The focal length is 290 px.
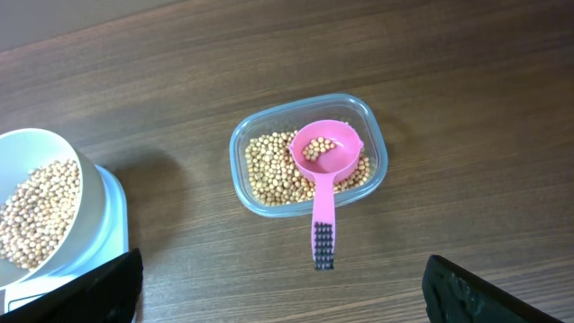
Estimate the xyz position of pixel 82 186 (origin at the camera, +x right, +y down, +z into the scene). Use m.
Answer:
(-0.205, 0.025, 0.288)

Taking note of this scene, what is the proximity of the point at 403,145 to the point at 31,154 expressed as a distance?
45.5 cm

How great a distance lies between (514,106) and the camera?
1.219 ft

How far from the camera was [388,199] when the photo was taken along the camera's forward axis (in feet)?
1.155

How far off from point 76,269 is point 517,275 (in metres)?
0.499

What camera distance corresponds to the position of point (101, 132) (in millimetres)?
427

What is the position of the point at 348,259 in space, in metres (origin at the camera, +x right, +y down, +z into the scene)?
(0.070, 0.113, 0.336)

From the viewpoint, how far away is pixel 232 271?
34.6 centimetres

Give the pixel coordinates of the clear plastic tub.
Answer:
[369, 121]

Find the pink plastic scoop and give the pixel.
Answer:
(320,153)

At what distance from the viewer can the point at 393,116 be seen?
15.14 inches

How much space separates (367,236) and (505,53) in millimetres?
314

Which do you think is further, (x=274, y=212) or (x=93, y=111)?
(x=93, y=111)

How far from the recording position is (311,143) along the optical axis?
34.9 centimetres

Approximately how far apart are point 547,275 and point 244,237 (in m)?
0.332

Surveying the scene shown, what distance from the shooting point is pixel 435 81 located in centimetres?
39.4

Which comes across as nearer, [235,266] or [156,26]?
[235,266]

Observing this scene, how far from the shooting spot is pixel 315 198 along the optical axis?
28.3cm
